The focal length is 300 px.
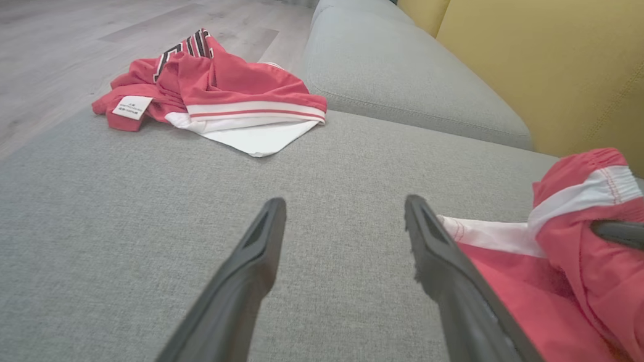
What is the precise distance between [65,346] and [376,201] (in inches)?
8.95

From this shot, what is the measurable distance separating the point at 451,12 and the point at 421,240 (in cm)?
158.1

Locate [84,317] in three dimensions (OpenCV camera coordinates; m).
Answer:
(-0.131, 0.076, 0.170)

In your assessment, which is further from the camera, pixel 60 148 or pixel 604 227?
pixel 60 148

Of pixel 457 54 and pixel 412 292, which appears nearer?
pixel 412 292

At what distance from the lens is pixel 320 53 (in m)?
0.750

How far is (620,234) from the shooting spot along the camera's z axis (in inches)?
5.96

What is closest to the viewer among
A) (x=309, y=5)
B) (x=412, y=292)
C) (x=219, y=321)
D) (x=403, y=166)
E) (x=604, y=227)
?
(x=219, y=321)

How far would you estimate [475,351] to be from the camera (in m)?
0.058

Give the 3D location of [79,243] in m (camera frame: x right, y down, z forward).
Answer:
(-0.159, 0.041, 0.204)

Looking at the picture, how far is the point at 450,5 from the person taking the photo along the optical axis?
135.8cm

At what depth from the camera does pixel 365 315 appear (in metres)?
0.193

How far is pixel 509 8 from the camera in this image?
896mm

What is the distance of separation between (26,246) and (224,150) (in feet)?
0.522

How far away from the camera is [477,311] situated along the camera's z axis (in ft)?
0.209

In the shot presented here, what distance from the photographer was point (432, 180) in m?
0.318

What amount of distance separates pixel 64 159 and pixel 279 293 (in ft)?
0.750

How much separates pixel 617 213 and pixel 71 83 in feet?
4.760

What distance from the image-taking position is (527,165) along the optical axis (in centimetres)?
39.8

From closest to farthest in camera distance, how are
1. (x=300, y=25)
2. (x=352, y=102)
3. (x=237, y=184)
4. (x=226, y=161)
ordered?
(x=237, y=184) < (x=226, y=161) < (x=352, y=102) < (x=300, y=25)

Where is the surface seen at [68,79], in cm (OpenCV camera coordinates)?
(-90.5, -36.5, 110.3)

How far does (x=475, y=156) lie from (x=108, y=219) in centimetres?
39.6

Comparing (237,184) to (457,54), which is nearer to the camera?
(237,184)
